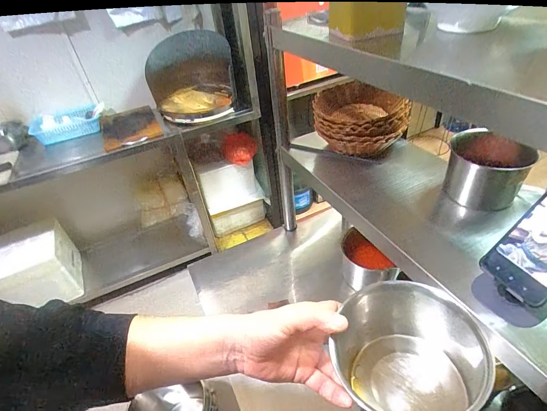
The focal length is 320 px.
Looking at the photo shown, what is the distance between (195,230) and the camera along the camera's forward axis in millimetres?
2045

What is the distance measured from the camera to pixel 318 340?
38.7cm

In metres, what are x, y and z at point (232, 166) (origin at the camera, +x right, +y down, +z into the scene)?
(-0.247, -0.237, 1.917)

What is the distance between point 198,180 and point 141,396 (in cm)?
116.7

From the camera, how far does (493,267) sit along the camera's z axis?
40.2 centimetres

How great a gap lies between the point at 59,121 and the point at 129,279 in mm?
954

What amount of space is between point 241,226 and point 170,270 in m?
0.531

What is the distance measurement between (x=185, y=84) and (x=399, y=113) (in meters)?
1.402

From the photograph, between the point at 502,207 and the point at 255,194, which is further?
the point at 255,194

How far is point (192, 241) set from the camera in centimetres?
200.7

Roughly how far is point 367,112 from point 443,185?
24.7 cm

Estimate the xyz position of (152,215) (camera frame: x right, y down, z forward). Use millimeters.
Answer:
(-787, 63, 2062)

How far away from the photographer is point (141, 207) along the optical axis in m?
2.026

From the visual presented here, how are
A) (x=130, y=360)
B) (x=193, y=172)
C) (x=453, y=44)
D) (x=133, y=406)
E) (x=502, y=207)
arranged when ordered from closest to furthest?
(x=130, y=360) → (x=453, y=44) → (x=502, y=207) → (x=133, y=406) → (x=193, y=172)

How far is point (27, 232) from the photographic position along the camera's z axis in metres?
1.642

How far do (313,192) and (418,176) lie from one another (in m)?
1.483

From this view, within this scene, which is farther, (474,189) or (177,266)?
(177,266)

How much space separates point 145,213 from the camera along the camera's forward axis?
2055 mm

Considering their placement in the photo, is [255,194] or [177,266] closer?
[177,266]

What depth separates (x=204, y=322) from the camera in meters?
0.362

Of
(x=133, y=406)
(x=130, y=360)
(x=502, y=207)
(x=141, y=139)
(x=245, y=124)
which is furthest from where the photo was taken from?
(x=245, y=124)

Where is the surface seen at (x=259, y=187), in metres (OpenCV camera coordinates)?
(-0.090, -0.118, 2.056)

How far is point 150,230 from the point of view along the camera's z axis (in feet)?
6.905
